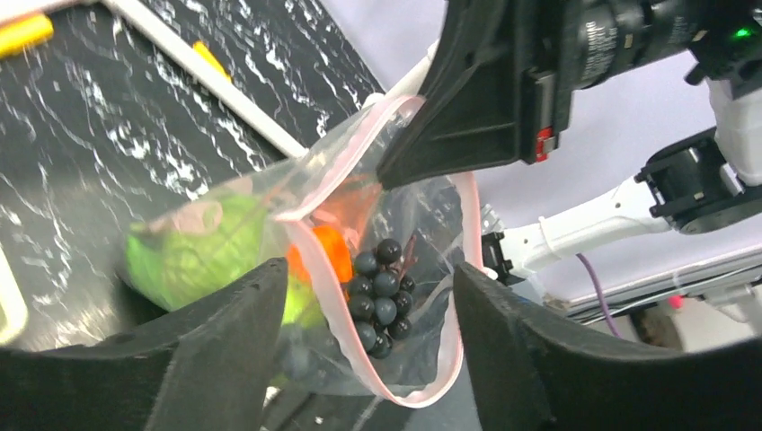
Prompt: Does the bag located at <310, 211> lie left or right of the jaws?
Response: The answer is left.

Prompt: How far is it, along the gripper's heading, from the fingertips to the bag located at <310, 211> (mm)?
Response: Estimated 31 millimetres.

